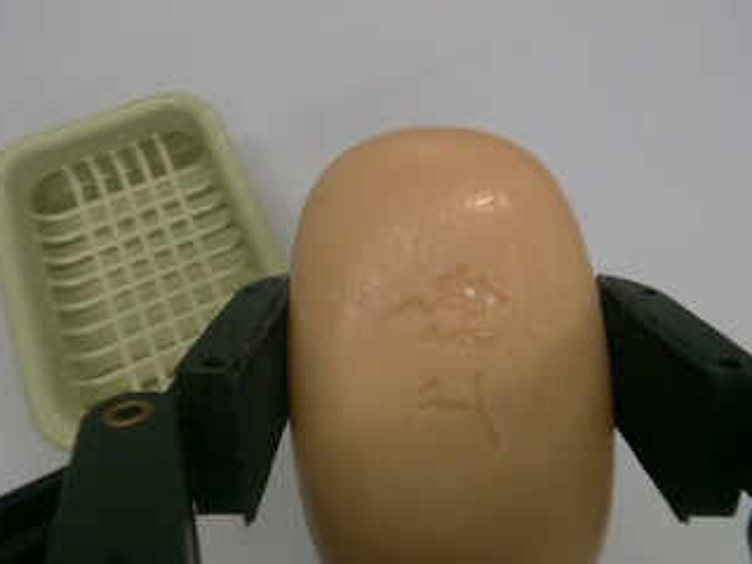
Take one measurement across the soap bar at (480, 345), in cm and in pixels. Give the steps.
Real span ≈ 5.2 cm
Edge pixels: (290, 345), (605, 345)
Apparent span = 605 - 290 = 315 px
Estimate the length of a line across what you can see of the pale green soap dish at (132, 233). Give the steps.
Real span ≈ 8.5 cm
Edge pixels: (7, 310), (254, 195)
Apparent span = √((254 - 7)² + (310 - 195)²) = 272 px
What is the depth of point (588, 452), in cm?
7.9
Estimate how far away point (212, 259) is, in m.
0.185
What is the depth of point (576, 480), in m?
0.077
